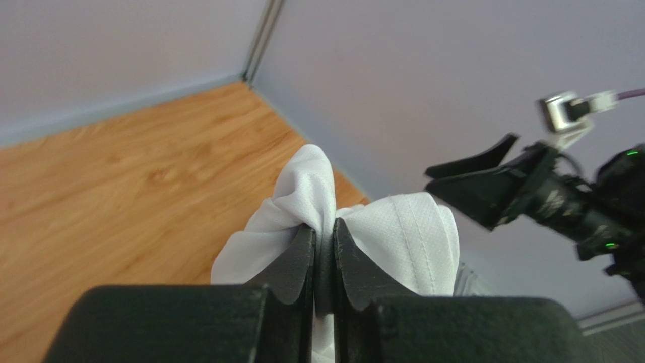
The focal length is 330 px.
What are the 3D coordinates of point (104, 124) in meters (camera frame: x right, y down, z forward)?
(-0.402, -0.108, 0.585)

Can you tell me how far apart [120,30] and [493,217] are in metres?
0.612

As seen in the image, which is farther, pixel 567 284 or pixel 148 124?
pixel 567 284

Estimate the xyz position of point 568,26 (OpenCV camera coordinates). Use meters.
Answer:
(0.399, -0.261, 0.534)

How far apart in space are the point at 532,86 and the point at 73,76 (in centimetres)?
78.8

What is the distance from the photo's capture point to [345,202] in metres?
0.765

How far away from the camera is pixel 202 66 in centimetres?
75.3

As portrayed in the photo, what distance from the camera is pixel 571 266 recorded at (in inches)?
27.75

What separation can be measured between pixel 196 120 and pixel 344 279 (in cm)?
69.8

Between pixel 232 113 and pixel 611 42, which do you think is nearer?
pixel 611 42

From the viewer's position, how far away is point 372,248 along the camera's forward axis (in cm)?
14.3

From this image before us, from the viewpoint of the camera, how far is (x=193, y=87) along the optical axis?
759mm

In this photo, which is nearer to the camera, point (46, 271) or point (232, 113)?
point (46, 271)

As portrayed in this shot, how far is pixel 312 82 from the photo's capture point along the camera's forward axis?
824 millimetres

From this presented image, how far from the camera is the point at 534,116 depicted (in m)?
0.610

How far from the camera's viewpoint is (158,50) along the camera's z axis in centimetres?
61.9

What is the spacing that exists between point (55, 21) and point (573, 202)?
681 mm

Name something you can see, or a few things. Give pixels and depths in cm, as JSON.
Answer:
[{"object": "white cloth", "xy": [409, 227], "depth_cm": 14.6}]
